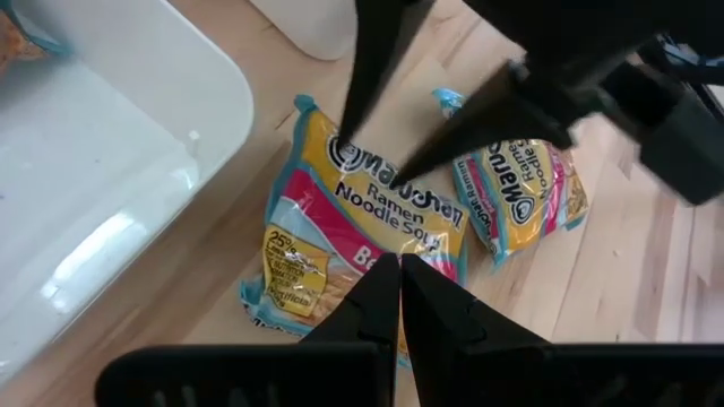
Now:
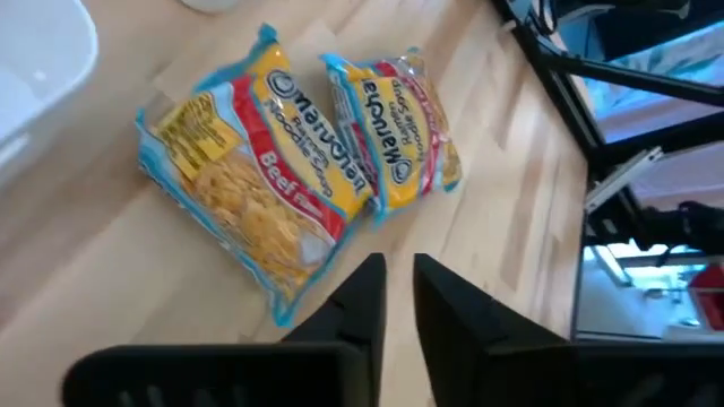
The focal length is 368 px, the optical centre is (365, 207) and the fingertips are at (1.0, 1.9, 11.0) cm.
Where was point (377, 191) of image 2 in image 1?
[496, 232]
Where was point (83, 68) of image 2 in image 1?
[244, 129]
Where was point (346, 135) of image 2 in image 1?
[460, 172]
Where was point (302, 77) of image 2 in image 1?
[413, 119]
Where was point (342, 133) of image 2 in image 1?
[456, 171]
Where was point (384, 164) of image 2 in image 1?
[502, 202]
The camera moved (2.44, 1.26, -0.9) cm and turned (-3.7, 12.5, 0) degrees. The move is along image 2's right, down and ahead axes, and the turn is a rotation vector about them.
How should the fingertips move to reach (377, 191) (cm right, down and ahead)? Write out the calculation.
Same point in image 1: (496, 232)
Lens distortion: small
Corrected for the turn = (496, 232) rotated by (3.7, -12.5, 0) degrees = (411, 207)
Parallax in x = 411 - 377 = 34 px
Pixels from centre = 411 - 365 = 46 px
Depth = (focal length * move right - pixels from centre * move ahead) / parallax = (368 * 2.44 - 46 * (-0.9)) / 34 = (897.92 - (-41.4)) / 34 = 939.32 / 34 = 27.6 cm
Right of the camera = (x - centre x) * depth / focal length = (377 - 365) * 27.6 / 368 = 0.9 cm
Down from the camera = (y - centre y) * depth / focal length = (191 - 207) * 27.6 / 368 = -1.2 cm
From the fingertips = (right, down, depth) - fingertips = (0.9, -1.2, 27.6) - (1.0, 1.9, 11.0) = (-0.1, -3.1, 16.6) cm
If I closed now, would that point be between the fingertips? no
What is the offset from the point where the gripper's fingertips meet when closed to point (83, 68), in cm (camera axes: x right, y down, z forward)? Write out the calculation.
Same point in image 1: (244, 129)
Lens distortion: small
Corrected for the turn = (244, 129) rotated by (3.7, -12.5, 0) degrees = (143, 94)
Parallax in x = 143 - 83 = 60 px
Pixels from centre = 143 - 365 = -222 px
Depth = (focal length * move right - pixels from centre * move ahead) / parallax = (368 * 2.44 - (-222) * (-0.9)) / 60 = (897.92 - 199.8) / 60 = 698.12 / 60 = 11.6 cm
Right of the camera ~ -9.1 cm
Down from the camera ~ -4.5 cm
From the fingertips = (right, down, depth) - fingertips = (-9.1, -4.5, 11.6) - (1.0, 1.9, 11.0) = (-10.1, -6.4, 0.6) cm
If I closed now, would that point be between the fingertips? no
